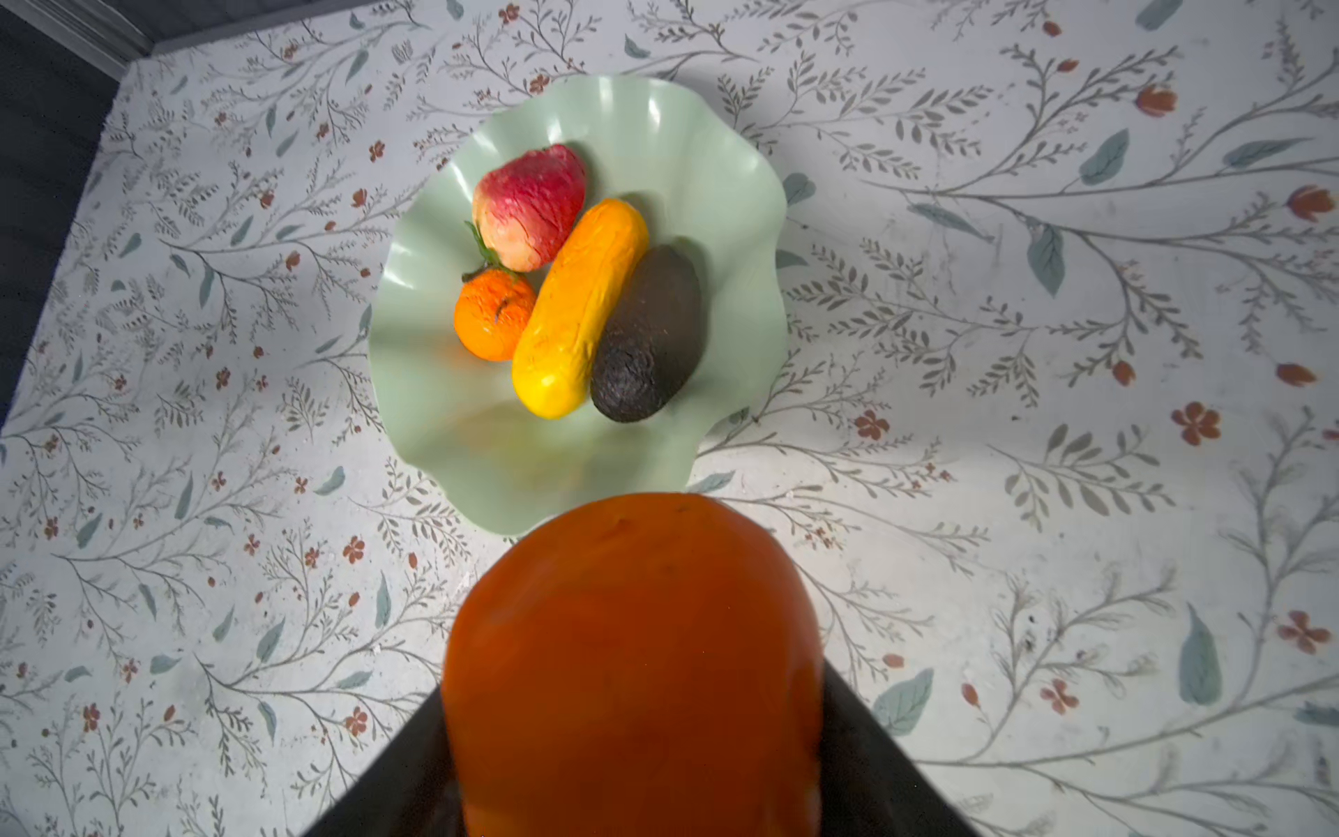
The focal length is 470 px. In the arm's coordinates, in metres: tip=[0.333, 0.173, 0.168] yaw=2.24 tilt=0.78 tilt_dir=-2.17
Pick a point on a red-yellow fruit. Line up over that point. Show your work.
Red-yellow fruit: at (528, 207)
Where the gripper would land: (642, 676)
Offset right in the image ≈ -0.086 m
Offset up in the image ≈ 0.180 m
Image right, in the arm's axes = (cos(yaw), sin(yaw)) = (cos(2.24), sin(2.24)) = (-0.620, 0.784)
Image up, in the arm's axes = (-sin(yaw), cos(yaw)) = (-0.784, -0.620)
Move = offset right × image right + offset up × image up = -0.086 × (-0.620, 0.784) + 0.180 × (-0.784, -0.620) = (-0.088, -0.179) m
Target = tip + move = (0.333, 0.173) + (-0.088, -0.179) = (0.245, -0.006) m
Distance to move = √((-0.088)² + (-0.179)²) = 0.199 m
Lined up already (within 0.02 m)? 0.199 ≥ 0.02, so no
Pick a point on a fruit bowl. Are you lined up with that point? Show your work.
Fruit bowl: at (465, 441)
Where the gripper would land: (642, 676)
Offset right in the image ≈ -0.133 m
Offset up in the image ≈ 0.075 m
Image right, in the arm's axes = (cos(yaw), sin(yaw)) = (cos(2.24), sin(2.24)) = (-0.620, 0.784)
Image up, in the arm's axes = (-sin(yaw), cos(yaw)) = (-0.784, -0.620)
Move = offset right × image right + offset up × image up = -0.133 × (-0.620, 0.784) + 0.075 × (-0.784, -0.620) = (0.024, -0.151) m
Target = tip + move = (0.333, 0.173) + (0.024, -0.151) = (0.357, 0.022) m
Distance to move = √(0.024² + (-0.151)²) = 0.153 m
Lined up (within 0.02 m)? 0.153 ≥ 0.02, so no
